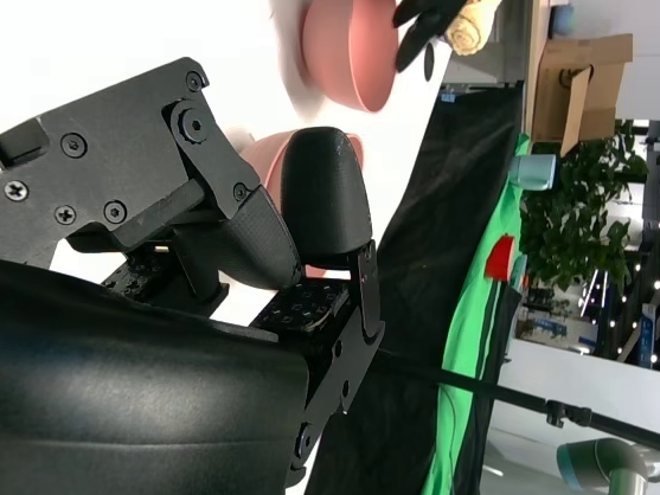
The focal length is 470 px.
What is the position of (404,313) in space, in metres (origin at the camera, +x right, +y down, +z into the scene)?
(0.154, 0.136, 0.972)

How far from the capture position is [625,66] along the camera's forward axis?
1670 millimetres

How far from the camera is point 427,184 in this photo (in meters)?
0.98

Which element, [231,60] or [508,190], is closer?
[231,60]

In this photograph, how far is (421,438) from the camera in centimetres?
86.3

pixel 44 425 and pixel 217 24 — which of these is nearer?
pixel 44 425

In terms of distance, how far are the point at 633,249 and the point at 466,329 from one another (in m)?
3.84

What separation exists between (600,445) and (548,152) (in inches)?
40.54

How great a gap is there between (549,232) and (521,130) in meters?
2.04

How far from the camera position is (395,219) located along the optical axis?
3.244ft

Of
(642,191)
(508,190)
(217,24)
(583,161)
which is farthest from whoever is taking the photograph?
(642,191)

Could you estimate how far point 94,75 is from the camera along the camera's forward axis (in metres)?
0.23

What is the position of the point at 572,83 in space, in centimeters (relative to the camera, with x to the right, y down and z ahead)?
(78.7, -53.2, 152.4)

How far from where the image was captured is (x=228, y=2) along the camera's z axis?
31.2 centimetres

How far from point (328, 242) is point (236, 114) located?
0.793ft

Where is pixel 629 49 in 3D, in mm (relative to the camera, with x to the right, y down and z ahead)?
(975, -646, 1531)

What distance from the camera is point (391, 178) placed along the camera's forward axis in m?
0.69

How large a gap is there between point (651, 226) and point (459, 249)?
151.62 inches

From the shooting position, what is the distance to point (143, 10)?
25.1cm

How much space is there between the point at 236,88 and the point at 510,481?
1814 millimetres

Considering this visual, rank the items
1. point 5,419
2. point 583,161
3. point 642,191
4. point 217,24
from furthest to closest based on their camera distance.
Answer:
1. point 642,191
2. point 583,161
3. point 217,24
4. point 5,419

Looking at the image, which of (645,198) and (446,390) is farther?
(645,198)

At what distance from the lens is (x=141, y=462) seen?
62 millimetres
